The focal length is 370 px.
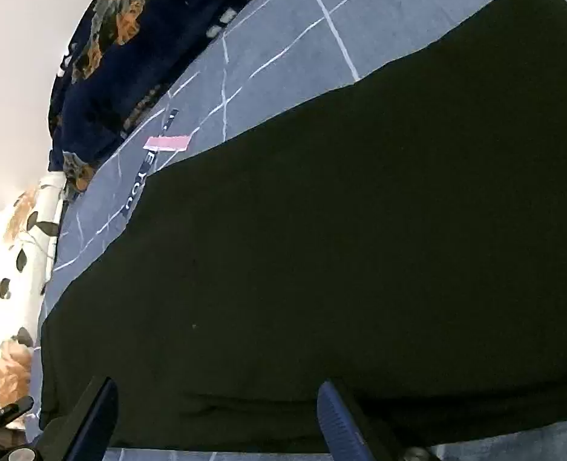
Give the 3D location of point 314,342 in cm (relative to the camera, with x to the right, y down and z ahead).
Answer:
(1.4, 4.7, 15.6)

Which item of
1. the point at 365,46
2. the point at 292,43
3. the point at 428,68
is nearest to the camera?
the point at 428,68

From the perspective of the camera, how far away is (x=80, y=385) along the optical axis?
0.298m

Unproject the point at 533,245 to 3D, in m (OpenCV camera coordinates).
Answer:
(0.085, 0.001, 0.105)

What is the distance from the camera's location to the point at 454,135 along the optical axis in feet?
0.466

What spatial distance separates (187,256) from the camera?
0.251 m

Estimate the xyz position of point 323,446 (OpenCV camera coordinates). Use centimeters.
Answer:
(1.9, 8.5, 13.2)

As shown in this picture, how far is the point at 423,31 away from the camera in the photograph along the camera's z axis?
0.608ft

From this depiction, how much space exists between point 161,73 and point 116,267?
0.284 metres

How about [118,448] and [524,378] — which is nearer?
[524,378]

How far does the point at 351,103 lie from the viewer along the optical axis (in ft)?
0.621

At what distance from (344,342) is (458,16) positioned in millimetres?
186

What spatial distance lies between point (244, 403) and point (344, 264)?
0.274 ft

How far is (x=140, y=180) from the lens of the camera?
0.427 meters

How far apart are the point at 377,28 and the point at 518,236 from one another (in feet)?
0.557

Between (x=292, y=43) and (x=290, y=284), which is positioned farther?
(x=292, y=43)

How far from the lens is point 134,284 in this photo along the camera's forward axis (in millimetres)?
288

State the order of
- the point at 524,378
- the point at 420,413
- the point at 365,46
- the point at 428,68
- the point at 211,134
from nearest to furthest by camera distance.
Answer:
the point at 524,378
the point at 420,413
the point at 428,68
the point at 365,46
the point at 211,134

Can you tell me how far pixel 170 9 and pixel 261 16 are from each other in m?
0.128

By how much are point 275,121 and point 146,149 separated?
10.88 inches

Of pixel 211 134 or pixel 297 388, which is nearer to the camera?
pixel 297 388

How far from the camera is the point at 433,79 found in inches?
6.15

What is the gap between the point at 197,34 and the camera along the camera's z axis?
420 millimetres
